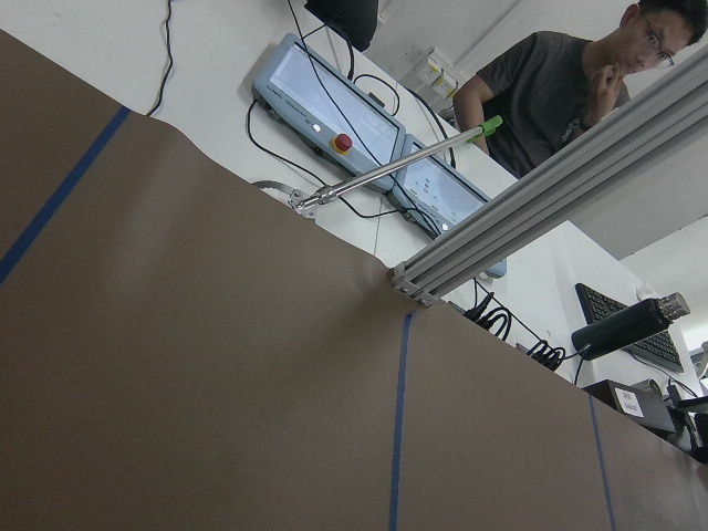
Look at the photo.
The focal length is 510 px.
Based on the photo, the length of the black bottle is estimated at 22.7 centimetres.
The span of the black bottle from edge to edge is 6.8 centimetres.
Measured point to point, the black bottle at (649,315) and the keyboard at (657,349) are 42.7 centimetres apart.
